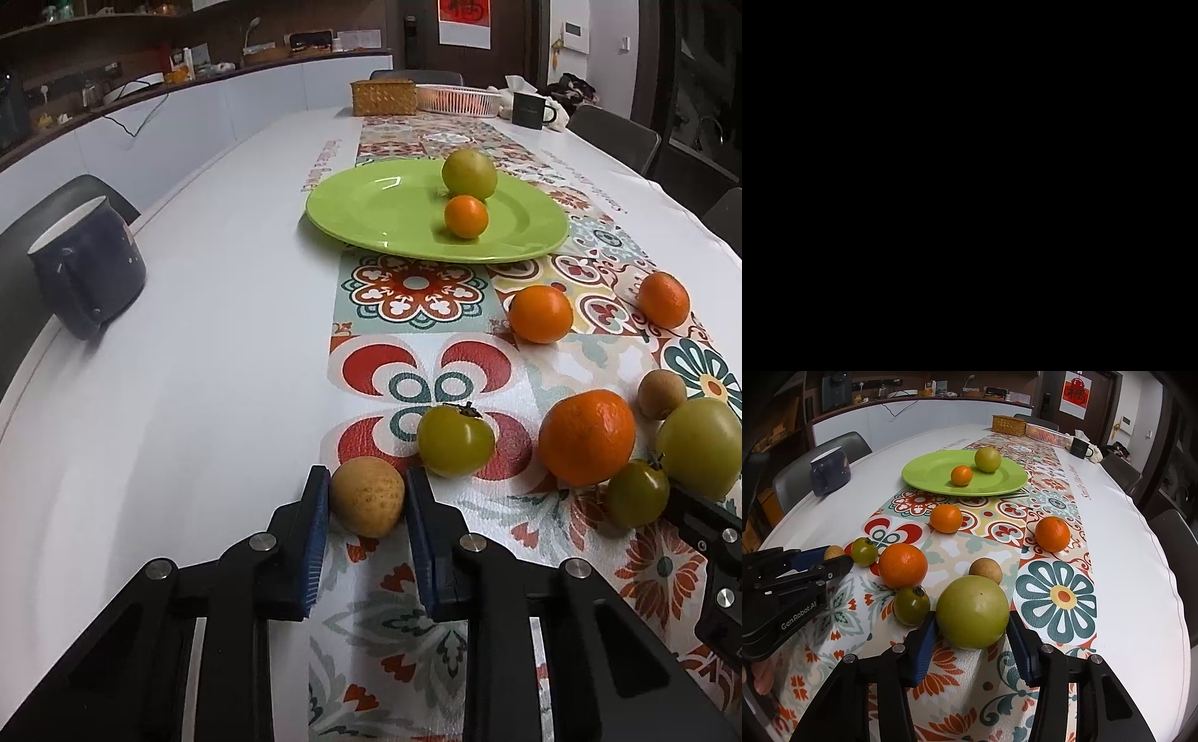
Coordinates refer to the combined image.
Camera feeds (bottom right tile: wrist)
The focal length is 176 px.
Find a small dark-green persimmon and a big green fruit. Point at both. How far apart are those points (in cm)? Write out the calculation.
Small dark-green persimmon: pixel (912, 605), depth ~ 11.1 cm
Big green fruit: pixel (973, 612), depth ~ 9.2 cm
Gap across the image ~ 4.1 cm
Depth gap = 11.1 - 9.2 = 1.9 cm
Distance = sqrt(gap across the image**2 + depth gap**2) = sqrt(4.1**2 + 1.9**2) = 4.5 cm
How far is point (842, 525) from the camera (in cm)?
19.0
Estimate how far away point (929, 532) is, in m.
0.186
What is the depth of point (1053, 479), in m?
0.323
